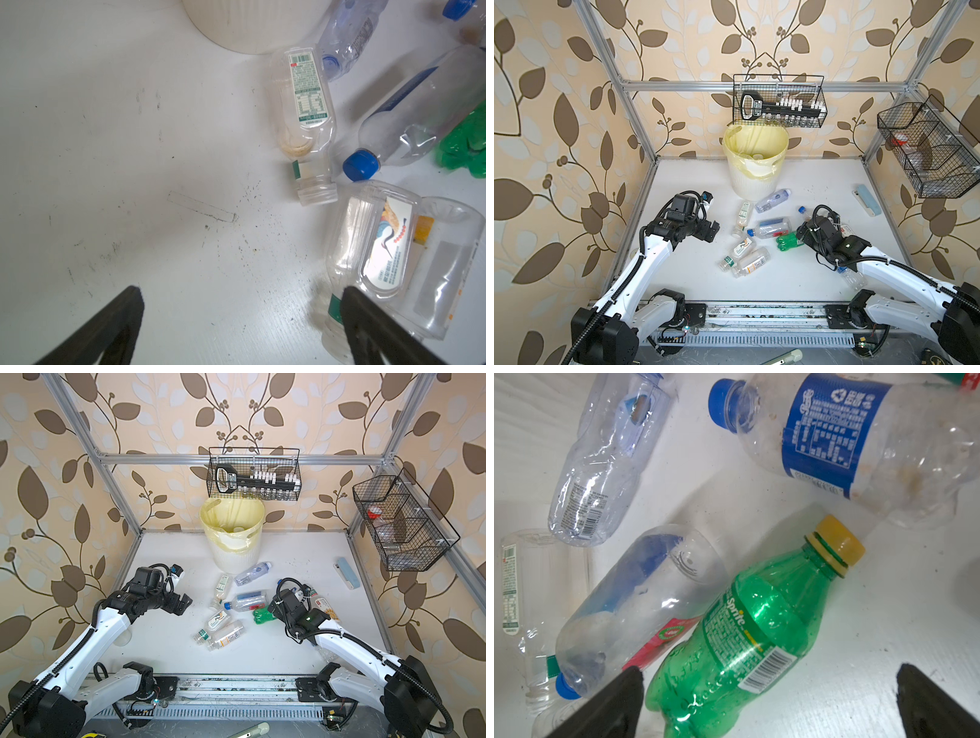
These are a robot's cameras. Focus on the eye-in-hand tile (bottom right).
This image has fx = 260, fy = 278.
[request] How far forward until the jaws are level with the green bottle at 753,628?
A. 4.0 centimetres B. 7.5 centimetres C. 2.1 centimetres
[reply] A
